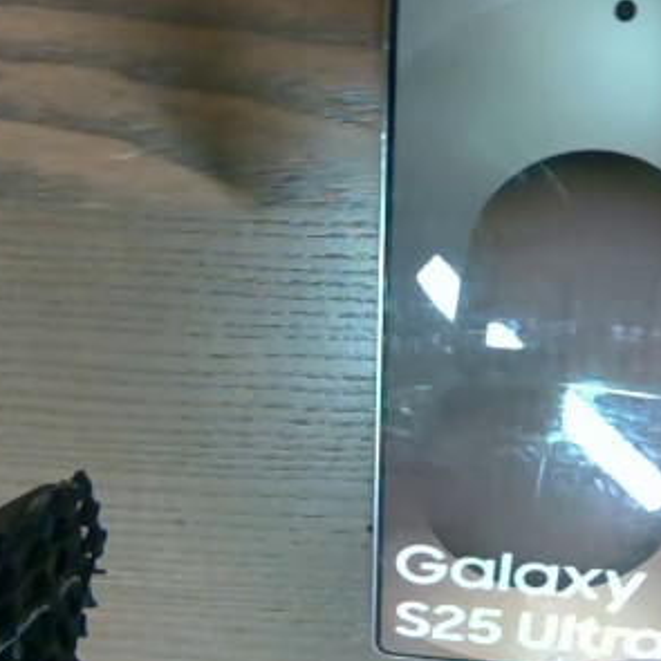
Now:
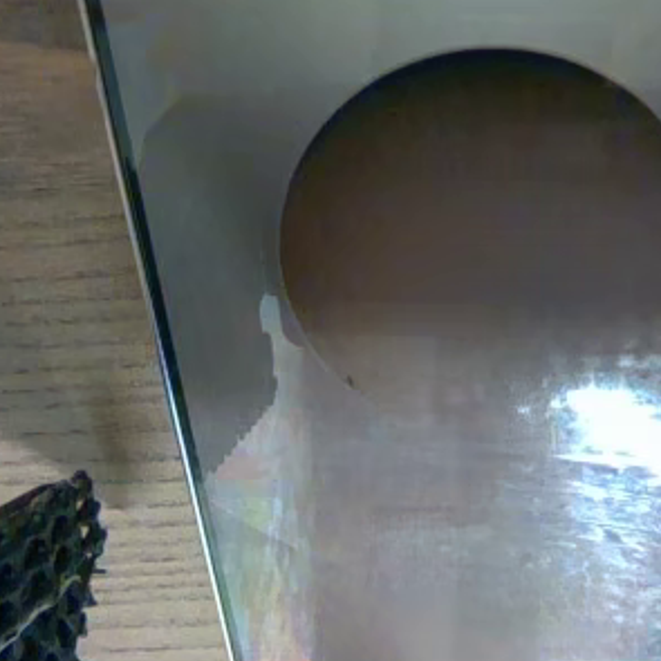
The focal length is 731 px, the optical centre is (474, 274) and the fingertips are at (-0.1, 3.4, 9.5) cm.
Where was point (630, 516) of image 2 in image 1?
[649, 434]
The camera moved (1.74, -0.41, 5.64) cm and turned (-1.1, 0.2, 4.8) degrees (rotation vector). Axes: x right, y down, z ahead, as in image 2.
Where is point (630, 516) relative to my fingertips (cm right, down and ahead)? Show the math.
Match in image 1: (649, 434)
Lens distortion: small
With the camera's turn undone = (649, 434) rotated by (1.1, -0.2, -4.8) degrees = (658, 404)
Shift in y = 404 - 516 = -112 px
Pixels from centre = 404 - 274 = 130 px
Depth = (focal length · move down - pixels from centre · move ahead) / shift = (731 · (-0.41) - 130 · 5.64) / (-112) = (-299.71 - 733.2) / (-112) = -1032.91 / (-112) = 9.2 cm
Right of the camera = (x - centre x) · depth / focal length = (630 - 474) · 9.2 / 731 = 2.0 cm
Down from the camera = (y - centre y) · depth / focal length = (516 - 274) · 9.2 / 731 = 3.0 cm
Offset = (right, down, depth) - fingertips = (2.0, 3.0, 9.2) - (-0.1, 3.4, 9.5) = (2.1, -0.4, -0.3) cm
If I closed now, would that point be between the fingertips? maybe
